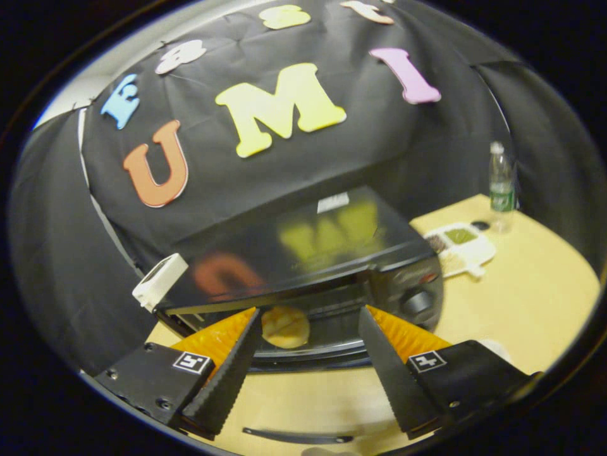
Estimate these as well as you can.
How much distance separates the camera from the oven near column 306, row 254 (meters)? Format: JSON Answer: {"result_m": 0.200}
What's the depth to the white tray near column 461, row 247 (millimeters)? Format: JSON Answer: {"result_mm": 334}
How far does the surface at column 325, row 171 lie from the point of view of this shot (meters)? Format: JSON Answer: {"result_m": 0.565}
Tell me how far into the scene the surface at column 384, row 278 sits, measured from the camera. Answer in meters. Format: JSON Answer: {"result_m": 0.138}
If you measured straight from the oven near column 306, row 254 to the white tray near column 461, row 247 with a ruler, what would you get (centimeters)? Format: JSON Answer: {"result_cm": 36.2}
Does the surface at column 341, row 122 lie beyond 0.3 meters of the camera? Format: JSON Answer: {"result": true}
